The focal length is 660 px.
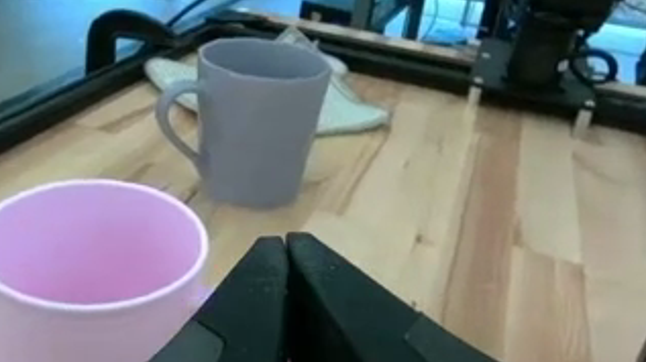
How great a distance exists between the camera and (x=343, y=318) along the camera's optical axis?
0.076 meters

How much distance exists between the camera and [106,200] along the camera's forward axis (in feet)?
0.889

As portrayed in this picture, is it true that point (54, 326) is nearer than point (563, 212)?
Yes

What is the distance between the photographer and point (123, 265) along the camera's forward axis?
0.910 ft

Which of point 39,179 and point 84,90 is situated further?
point 84,90

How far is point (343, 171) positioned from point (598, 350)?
21.8 cm

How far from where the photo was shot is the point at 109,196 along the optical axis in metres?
0.271

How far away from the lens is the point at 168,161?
0.494 metres

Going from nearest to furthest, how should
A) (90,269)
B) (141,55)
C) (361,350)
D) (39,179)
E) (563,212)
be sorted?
(361,350) → (90,269) → (39,179) → (563,212) → (141,55)

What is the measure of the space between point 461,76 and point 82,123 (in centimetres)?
41.6

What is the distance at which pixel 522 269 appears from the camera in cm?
44.5

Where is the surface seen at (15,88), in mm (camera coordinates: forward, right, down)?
(2529, -1255, -377)

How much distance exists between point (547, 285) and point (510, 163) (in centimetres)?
18.0

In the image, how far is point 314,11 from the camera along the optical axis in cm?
251.7

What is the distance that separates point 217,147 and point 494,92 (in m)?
0.389

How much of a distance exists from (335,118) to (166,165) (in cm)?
17.9

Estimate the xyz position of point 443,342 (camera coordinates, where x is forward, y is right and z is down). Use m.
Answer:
(0.071, 0.012, 0.017)

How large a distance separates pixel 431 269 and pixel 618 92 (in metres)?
0.451

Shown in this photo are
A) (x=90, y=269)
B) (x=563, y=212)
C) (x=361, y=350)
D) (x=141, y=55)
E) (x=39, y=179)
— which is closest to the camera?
(x=361, y=350)

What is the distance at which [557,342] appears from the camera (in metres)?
0.385

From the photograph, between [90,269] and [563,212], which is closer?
[90,269]

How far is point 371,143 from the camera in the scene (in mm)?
587

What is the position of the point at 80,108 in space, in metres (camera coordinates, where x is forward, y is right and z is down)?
(0.549, -0.211, -0.063)
